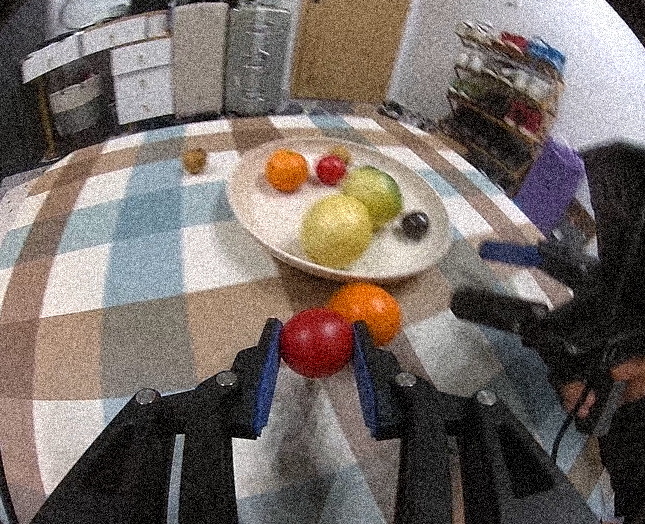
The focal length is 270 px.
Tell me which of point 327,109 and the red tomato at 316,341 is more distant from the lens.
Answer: point 327,109
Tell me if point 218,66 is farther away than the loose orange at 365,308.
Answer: yes
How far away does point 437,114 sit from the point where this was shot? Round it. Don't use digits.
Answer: one hundred seventy-four centimetres
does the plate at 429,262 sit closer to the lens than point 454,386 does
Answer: no
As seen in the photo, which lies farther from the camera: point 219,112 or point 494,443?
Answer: point 219,112
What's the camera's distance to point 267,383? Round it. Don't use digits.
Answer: eight centimetres
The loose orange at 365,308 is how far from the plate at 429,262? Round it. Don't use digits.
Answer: seven centimetres
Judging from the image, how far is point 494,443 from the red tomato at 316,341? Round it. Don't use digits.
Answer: eight centimetres
